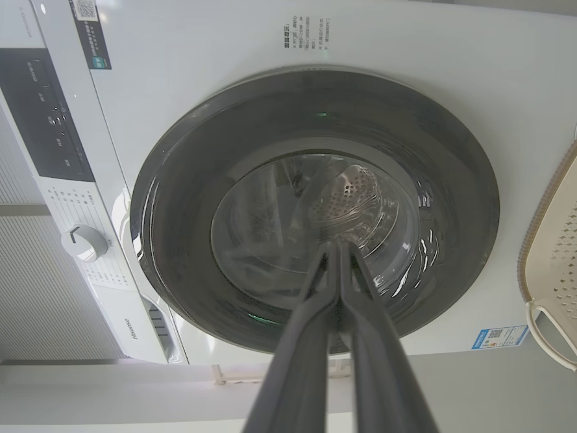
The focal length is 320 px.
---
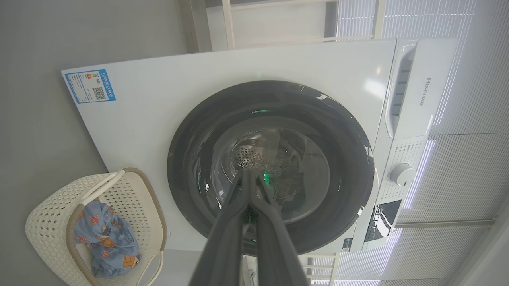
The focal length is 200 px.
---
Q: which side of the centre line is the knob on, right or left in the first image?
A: left
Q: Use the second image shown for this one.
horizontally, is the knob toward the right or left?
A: right
